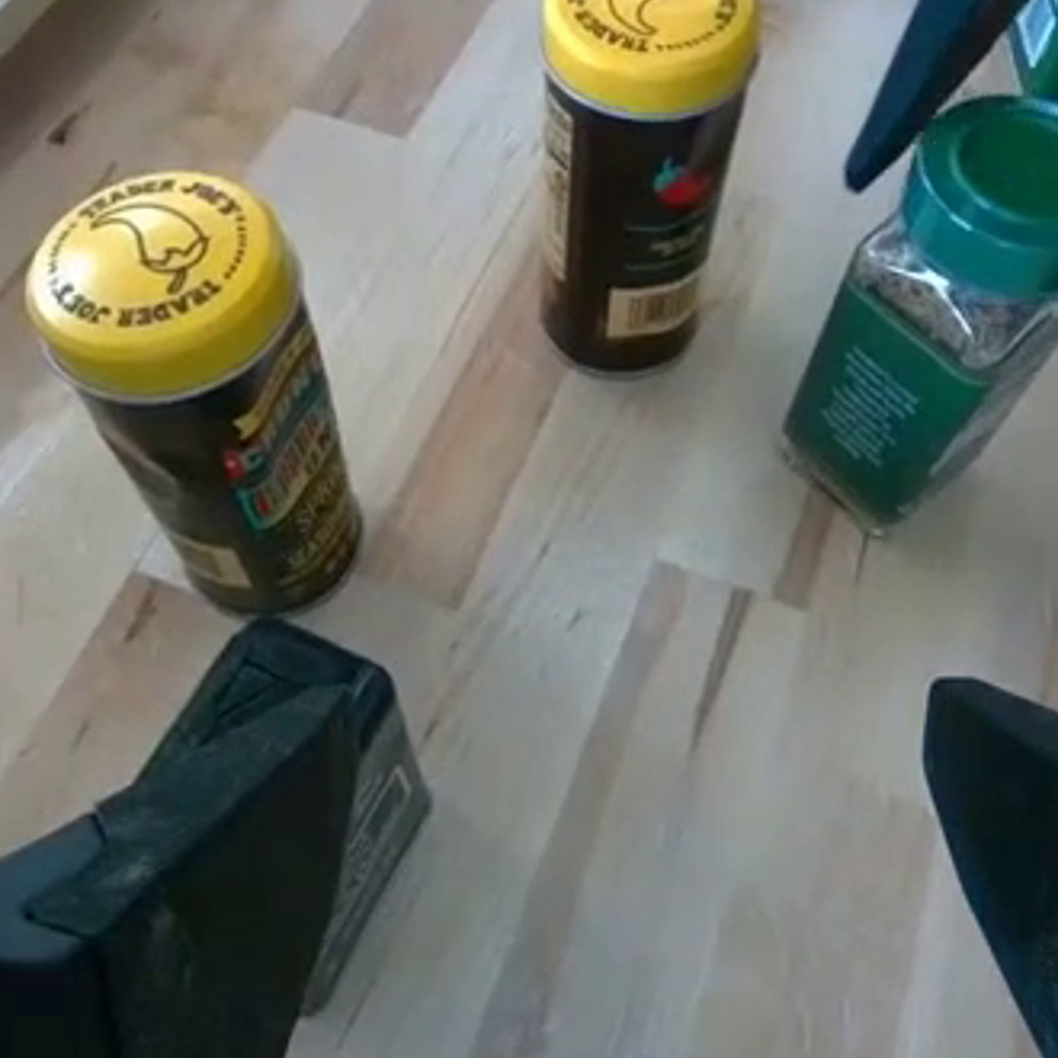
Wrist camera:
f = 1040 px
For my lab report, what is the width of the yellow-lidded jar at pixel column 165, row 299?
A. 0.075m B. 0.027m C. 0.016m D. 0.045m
D. 0.045m

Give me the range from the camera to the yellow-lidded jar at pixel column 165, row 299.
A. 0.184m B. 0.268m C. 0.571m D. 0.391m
A. 0.184m

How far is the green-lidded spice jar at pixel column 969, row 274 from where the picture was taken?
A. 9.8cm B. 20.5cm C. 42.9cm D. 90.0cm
B. 20.5cm

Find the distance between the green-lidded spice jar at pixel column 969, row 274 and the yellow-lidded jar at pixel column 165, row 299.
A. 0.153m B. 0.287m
A. 0.153m

